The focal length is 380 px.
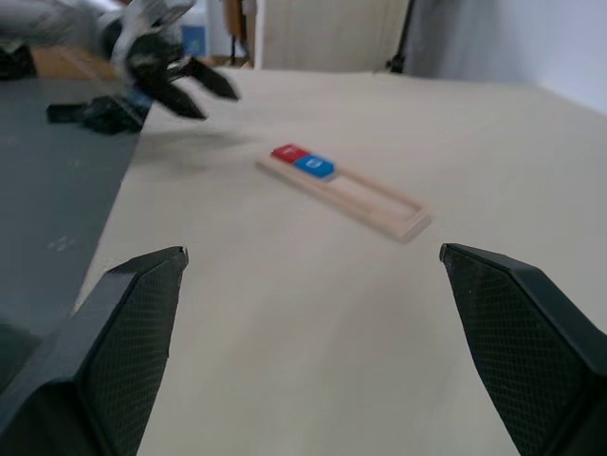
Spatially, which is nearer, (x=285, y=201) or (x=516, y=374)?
(x=516, y=374)

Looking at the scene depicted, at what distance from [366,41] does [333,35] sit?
0.089 metres

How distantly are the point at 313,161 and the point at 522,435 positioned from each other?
0.325 m

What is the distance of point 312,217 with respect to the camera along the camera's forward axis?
31.5 cm

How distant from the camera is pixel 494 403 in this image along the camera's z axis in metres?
0.077

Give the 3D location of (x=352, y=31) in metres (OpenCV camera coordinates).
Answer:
(0.132, -0.473, 0.899)

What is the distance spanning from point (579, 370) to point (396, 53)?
1.053m

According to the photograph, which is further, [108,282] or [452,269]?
[452,269]

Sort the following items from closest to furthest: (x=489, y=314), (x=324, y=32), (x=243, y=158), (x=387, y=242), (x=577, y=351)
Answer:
(x=577, y=351) → (x=489, y=314) → (x=387, y=242) → (x=243, y=158) → (x=324, y=32)

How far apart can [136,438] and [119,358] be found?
0.74 inches

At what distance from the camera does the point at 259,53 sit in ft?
2.885

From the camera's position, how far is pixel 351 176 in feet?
1.212

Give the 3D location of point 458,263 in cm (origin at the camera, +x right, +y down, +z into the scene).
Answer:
(4.1, 0.9, 9.5)

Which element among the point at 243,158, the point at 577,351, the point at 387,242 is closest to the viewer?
the point at 577,351

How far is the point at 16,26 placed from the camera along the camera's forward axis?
344 millimetres

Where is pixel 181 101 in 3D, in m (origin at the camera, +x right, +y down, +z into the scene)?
(-0.116, -0.127, 0.373)

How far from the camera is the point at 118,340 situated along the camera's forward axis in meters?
0.063

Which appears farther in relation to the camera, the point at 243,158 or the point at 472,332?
the point at 243,158

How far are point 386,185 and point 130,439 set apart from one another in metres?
0.319

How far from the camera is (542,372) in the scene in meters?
0.064

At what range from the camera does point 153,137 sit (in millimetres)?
428

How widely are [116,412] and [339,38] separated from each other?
97.8cm

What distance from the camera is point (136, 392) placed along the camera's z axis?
7.0 cm
